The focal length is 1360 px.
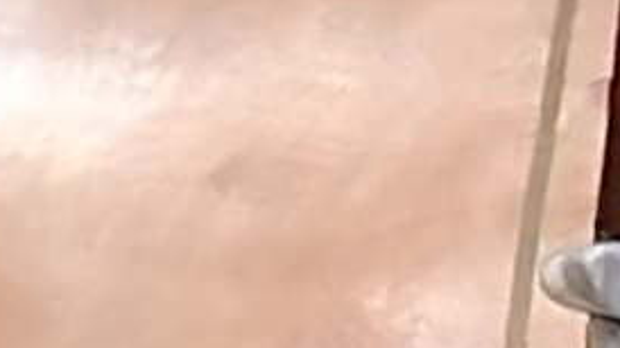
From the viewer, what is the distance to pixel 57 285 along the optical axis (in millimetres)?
525

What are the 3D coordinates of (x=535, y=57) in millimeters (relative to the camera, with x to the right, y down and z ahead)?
(89, -46, 532)

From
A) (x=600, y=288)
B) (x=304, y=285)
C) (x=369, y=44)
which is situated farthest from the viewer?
(x=369, y=44)

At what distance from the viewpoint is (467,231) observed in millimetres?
497

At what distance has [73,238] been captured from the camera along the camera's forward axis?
1.757ft

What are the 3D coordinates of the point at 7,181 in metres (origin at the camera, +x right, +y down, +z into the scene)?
(-0.121, 0.003, 0.551)

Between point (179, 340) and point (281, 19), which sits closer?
point (179, 340)

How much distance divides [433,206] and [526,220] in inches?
1.42

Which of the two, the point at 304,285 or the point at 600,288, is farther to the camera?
the point at 304,285

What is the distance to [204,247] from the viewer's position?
0.521 m

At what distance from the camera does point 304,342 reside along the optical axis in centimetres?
48.7

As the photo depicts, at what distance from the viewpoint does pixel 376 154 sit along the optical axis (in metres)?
0.525

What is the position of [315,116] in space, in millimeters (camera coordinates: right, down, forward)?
(2, -23, 541)

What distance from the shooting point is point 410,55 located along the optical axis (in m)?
0.546

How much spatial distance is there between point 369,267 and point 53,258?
0.127 m

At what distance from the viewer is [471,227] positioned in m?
0.498

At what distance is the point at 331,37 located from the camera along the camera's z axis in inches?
21.93

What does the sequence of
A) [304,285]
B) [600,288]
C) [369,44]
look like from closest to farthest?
[600,288] → [304,285] → [369,44]

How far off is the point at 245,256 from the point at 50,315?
0.254ft

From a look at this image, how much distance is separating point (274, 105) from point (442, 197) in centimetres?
8.3

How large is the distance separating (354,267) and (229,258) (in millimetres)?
50

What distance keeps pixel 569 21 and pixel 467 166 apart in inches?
2.95

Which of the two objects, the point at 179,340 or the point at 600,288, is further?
the point at 179,340
